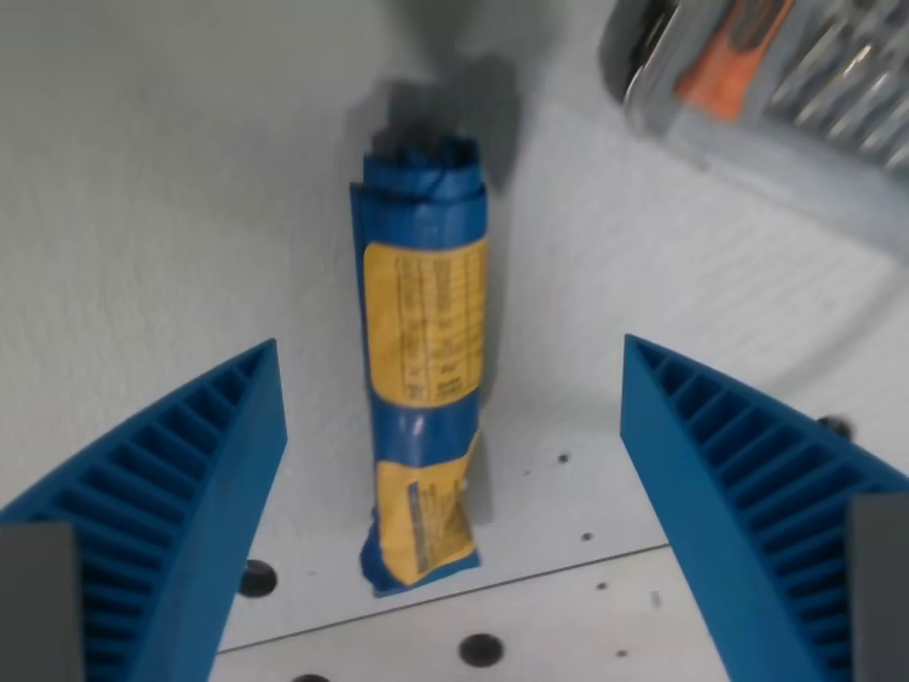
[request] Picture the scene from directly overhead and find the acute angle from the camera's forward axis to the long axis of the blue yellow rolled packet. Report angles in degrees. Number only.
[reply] 3
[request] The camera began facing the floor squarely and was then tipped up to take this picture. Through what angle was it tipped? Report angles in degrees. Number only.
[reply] 27
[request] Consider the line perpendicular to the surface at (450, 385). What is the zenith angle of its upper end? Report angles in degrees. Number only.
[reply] 22
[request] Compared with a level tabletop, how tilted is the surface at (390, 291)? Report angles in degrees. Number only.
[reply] 36
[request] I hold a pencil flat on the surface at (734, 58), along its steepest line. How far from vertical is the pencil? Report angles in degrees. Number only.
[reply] 88
